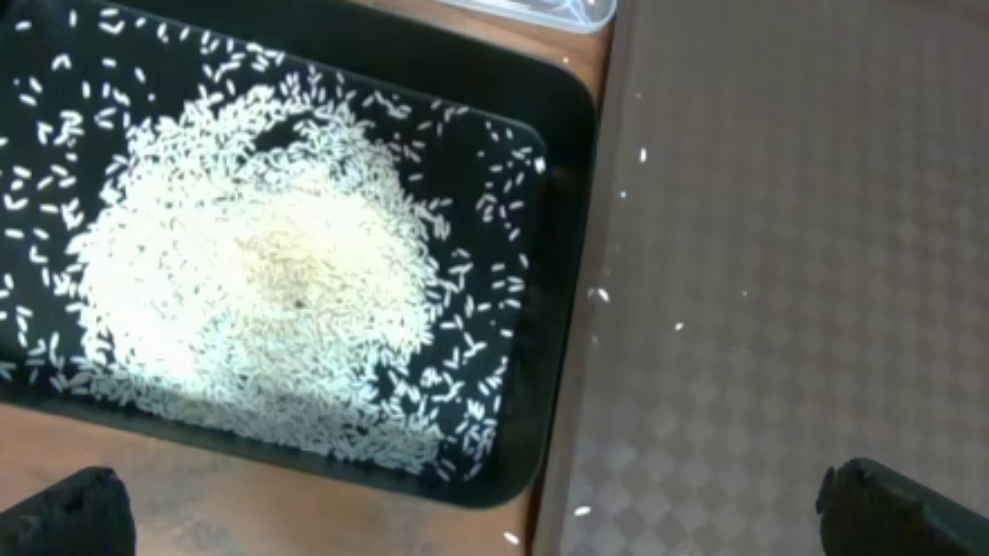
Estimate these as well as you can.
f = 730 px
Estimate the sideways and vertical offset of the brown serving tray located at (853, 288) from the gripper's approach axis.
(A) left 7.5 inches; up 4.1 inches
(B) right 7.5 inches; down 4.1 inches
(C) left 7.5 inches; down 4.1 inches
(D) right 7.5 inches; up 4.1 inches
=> (B) right 7.5 inches; down 4.1 inches
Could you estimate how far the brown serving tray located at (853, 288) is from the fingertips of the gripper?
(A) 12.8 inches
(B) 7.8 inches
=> (A) 12.8 inches
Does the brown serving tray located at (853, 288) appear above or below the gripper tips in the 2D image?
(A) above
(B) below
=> (A) above
